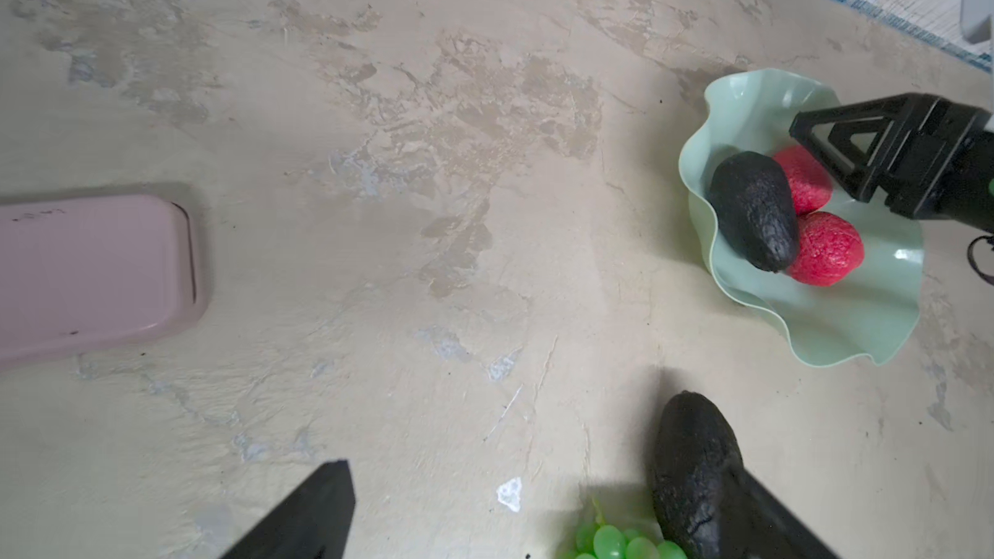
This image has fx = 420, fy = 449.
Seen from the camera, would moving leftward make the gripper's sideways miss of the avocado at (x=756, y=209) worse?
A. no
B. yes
B.
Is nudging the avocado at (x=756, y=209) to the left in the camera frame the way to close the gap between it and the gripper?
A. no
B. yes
B.
